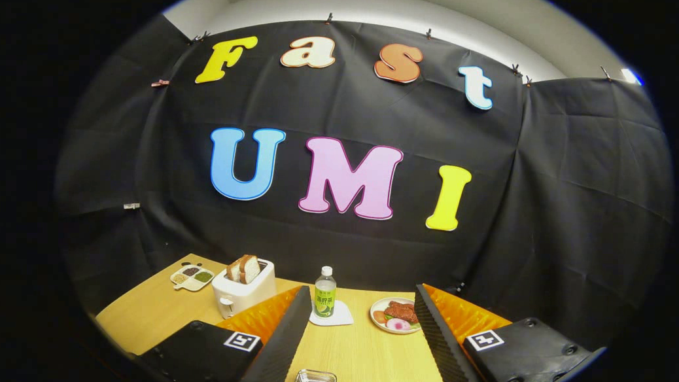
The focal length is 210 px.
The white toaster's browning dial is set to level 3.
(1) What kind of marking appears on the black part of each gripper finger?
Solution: A square black-and-white marker
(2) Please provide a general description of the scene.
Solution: A gripper with two black and orange fingers reaches towards a wooden table holding a white toaster with bread, a bottle, a plate of food and a sectioned dish. Behind the table hangs a black cloth backdrop decorated with large colourful letters that spell "Fast UMI".
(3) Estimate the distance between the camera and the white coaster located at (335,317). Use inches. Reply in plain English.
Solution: Estimated at 22.1 in.
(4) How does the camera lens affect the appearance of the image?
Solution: The wide-angle lens gives the image a curved, fisheye look with dark corners.
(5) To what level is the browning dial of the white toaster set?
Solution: Level 3
